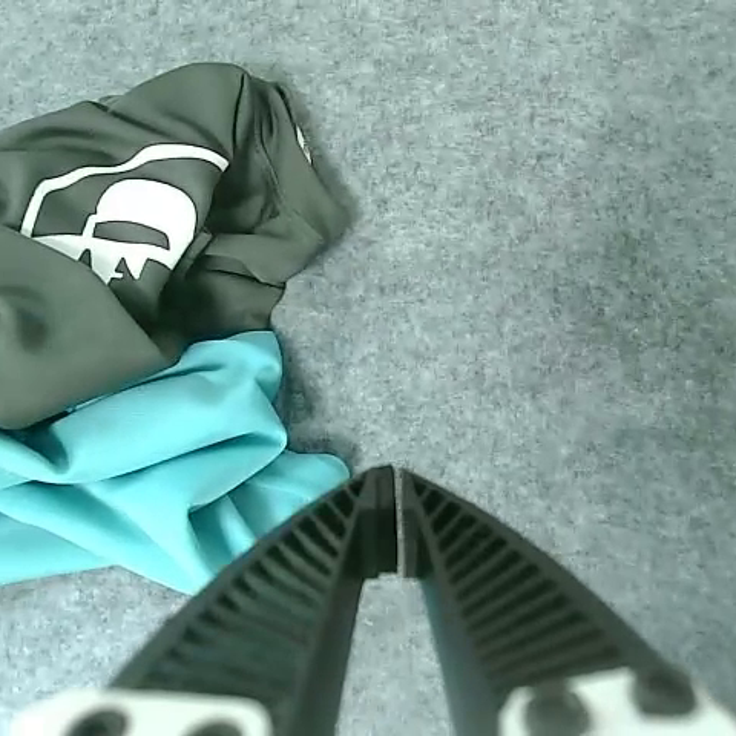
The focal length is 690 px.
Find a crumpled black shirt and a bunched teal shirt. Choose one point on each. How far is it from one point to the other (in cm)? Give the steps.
Crumpled black shirt: pixel (118, 230), depth ≈ 26.5 cm
Bunched teal shirt: pixel (140, 462), depth ≈ 25.6 cm
Offset in the image plane ≈ 8.8 cm
Depth offset = 26.5 - 25.6 = 0.9 cm
Distance = √(offset in the image plane² + depth offset²) = √(8.8² + 0.9²) = 8.8 cm
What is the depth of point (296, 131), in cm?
29.0
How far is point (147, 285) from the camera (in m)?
0.27
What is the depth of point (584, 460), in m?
0.28
